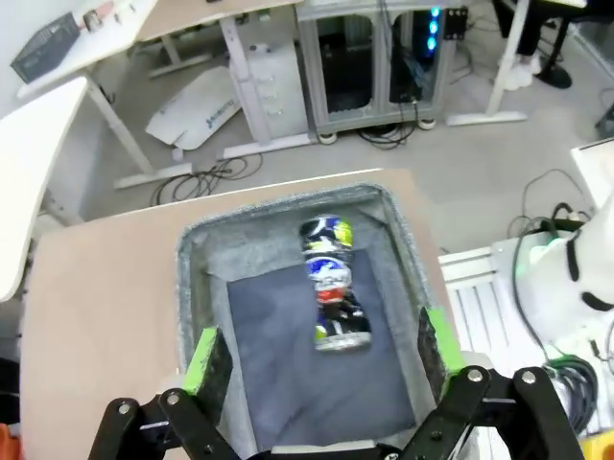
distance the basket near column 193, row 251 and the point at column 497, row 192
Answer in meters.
It comes to 1.378m.
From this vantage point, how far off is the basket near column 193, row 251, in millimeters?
The basket near column 193, row 251 sits about 345mm away.
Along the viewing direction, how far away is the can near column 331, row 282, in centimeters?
Estimated at 32.4cm.
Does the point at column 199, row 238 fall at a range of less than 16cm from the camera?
no
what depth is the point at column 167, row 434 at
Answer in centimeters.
Looks like 8.9cm.
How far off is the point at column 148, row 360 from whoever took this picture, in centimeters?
Approximately 35.4cm.
